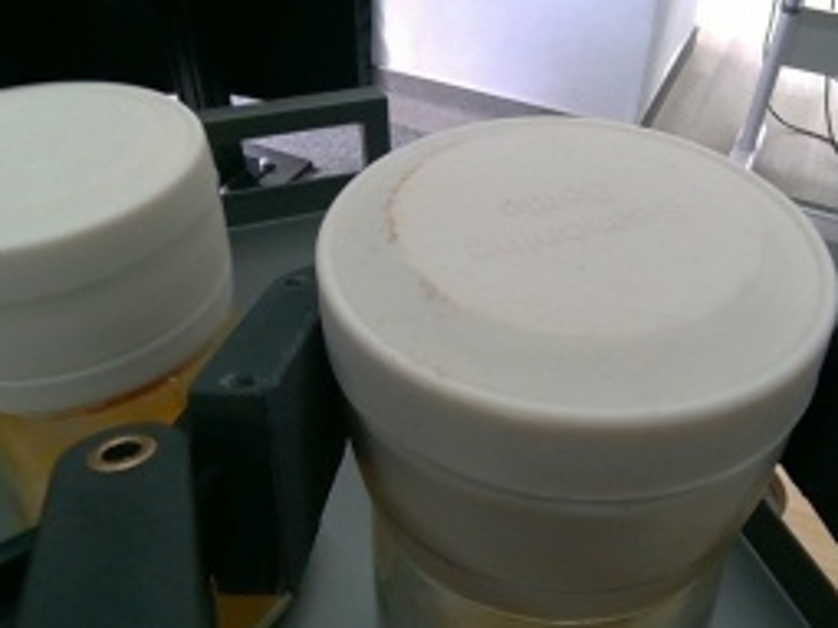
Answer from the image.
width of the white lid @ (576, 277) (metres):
0.052
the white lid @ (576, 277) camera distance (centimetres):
7.4
